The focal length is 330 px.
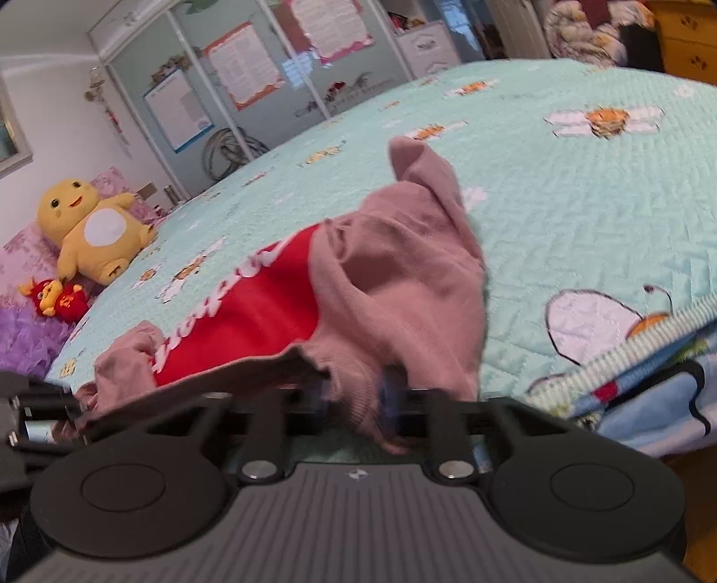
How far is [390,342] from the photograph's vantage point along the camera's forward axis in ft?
0.47

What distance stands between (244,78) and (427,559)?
2705mm

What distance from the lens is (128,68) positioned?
5.743ft

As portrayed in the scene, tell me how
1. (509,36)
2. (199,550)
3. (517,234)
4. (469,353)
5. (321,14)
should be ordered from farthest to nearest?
(509,36) > (321,14) > (517,234) > (469,353) > (199,550)

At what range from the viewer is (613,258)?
0.550 feet

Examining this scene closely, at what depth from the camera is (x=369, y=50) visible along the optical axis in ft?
6.32

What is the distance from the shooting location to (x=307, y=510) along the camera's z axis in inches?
1.91

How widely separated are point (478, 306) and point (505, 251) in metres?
0.08

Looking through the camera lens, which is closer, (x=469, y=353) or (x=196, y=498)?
(x=196, y=498)

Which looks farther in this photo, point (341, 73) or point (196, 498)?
point (341, 73)

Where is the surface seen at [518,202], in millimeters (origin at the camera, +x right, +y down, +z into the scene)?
(139, -80, 263)

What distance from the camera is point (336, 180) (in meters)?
0.57

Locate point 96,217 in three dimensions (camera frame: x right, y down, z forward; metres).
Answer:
(-1.195, -0.343, 1.137)

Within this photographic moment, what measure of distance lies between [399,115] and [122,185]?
1.75 m

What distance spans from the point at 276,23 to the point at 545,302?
2.60 metres

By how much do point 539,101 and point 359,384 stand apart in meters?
0.60

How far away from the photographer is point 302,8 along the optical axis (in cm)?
170.5

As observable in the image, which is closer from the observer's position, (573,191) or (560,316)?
(560,316)

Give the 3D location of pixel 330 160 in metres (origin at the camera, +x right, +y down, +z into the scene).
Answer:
(-0.069, -0.306, 0.731)

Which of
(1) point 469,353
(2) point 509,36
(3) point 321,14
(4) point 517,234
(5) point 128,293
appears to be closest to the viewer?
(1) point 469,353

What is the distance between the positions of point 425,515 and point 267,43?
2674mm

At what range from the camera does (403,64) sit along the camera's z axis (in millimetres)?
1995

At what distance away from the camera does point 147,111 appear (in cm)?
201.8
